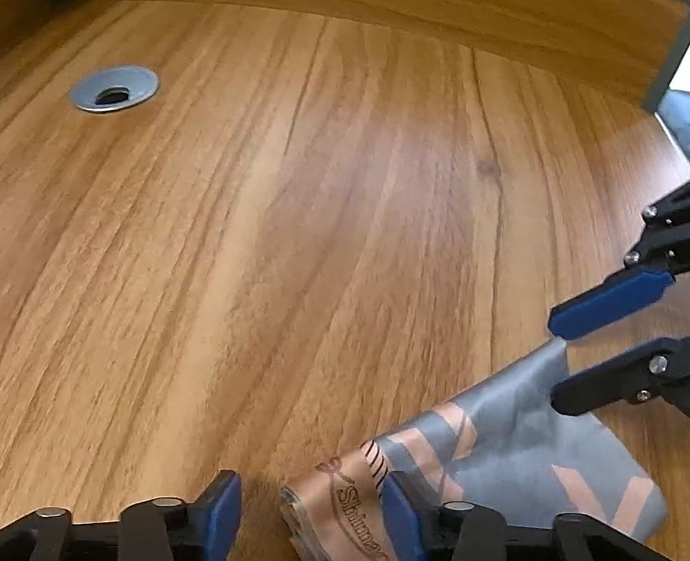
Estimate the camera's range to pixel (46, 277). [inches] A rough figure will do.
8
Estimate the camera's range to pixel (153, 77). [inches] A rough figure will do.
13
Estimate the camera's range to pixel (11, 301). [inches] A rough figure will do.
8
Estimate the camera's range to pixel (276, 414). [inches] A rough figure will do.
7
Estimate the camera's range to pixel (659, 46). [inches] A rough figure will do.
15
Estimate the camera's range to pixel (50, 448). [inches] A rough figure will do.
6
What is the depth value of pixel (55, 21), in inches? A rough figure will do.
15
